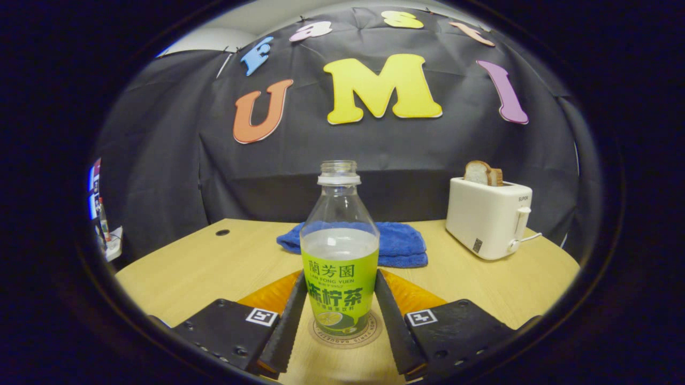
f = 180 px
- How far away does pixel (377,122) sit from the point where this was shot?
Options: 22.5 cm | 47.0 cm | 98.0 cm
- 47.0 cm
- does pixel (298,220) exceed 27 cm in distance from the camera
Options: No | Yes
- Yes
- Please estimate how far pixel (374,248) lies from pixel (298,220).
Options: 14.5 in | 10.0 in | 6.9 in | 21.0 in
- 21.0 in
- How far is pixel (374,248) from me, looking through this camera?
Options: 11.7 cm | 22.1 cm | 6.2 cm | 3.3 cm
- 11.7 cm
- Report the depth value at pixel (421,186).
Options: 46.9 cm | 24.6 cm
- 46.9 cm
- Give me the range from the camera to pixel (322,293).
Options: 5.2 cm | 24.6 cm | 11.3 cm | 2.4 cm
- 11.3 cm
